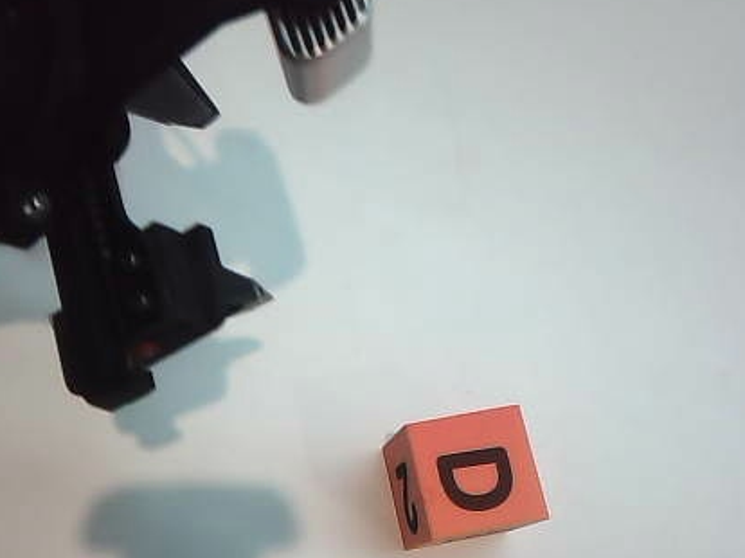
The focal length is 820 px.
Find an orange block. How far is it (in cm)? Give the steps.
Location: (468, 476)
Opposite edges: (390, 490), (535, 462)
Size in pixels = √((535 - 390)² + (490 - 462)²) = 148 px
True size ≈ 6.7 cm
Depth = focal length × true size / size in pixels = 820 × 6.7 / 148 = 37.1 cm
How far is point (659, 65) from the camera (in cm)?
46.4
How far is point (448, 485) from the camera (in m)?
0.341
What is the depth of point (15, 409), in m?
0.382
